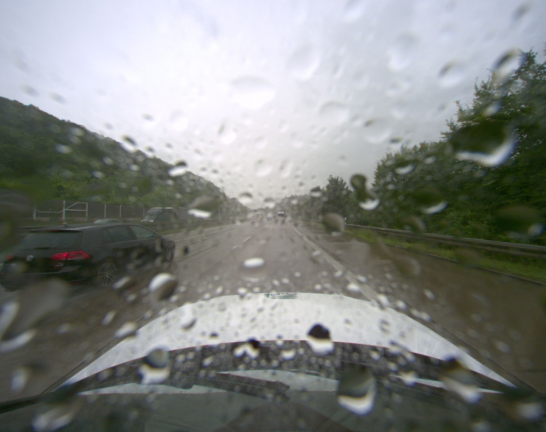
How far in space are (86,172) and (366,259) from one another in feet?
213

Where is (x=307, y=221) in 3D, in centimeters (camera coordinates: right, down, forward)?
(763, 124, 4517)

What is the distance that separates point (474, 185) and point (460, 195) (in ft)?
8.37

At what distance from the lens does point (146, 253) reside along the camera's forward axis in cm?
601

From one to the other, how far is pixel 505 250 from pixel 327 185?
3903cm

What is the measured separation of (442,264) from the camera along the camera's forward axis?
6.06 meters

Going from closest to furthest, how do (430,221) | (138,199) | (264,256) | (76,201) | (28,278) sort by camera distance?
(28,278), (264,256), (430,221), (76,201), (138,199)

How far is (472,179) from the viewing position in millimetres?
10561

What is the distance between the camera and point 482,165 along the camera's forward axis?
971 centimetres

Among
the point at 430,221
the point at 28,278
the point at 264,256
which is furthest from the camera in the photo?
the point at 430,221

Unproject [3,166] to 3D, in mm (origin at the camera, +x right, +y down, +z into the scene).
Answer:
(-74616, -13479, 58927)

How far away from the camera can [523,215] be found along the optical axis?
7787 millimetres

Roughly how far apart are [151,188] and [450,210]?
259 ft

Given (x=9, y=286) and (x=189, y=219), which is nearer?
(x=9, y=286)

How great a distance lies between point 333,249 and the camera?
9.20 m

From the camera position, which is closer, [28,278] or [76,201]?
[28,278]

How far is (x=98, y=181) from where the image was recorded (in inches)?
2151

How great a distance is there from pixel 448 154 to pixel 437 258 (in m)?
8.72

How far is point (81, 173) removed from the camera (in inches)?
1914

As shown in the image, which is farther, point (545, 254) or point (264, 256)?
point (264, 256)

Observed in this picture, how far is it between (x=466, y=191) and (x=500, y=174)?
1530mm

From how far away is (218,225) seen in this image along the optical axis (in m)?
35.7

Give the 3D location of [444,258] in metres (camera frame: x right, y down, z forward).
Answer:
(5.60, 1.38, 6.64)
